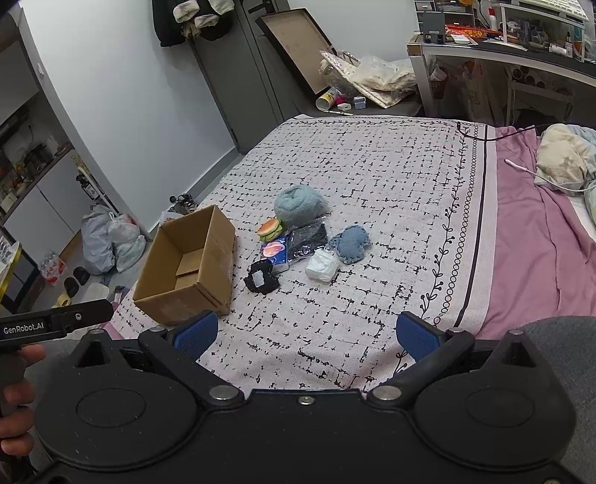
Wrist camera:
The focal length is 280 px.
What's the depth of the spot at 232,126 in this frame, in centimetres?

178.6cm

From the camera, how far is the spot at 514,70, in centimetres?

62.2cm

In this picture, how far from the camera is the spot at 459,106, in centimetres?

85.3cm

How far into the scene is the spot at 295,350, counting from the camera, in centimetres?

34.9cm

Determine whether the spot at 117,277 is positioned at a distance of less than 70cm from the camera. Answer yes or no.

no

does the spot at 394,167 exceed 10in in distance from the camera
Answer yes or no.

yes

